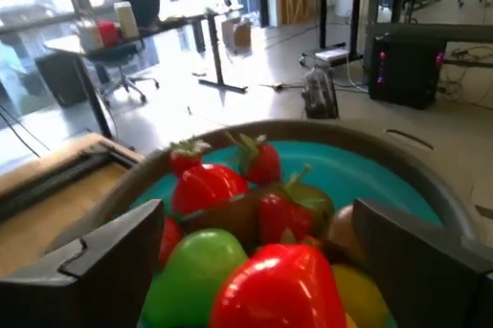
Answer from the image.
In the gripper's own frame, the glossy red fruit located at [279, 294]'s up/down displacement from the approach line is 4 centimeters down.
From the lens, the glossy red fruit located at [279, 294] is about 12 centimeters away.
